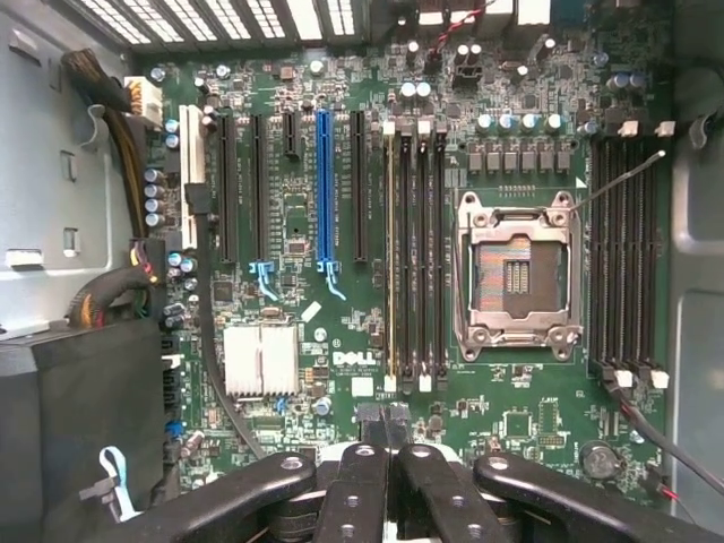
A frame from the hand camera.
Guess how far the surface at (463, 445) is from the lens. Approx. 279mm.
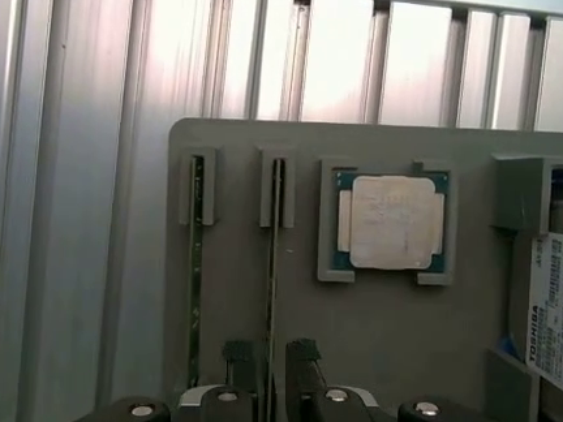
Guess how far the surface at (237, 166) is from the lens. Approx. 248mm.
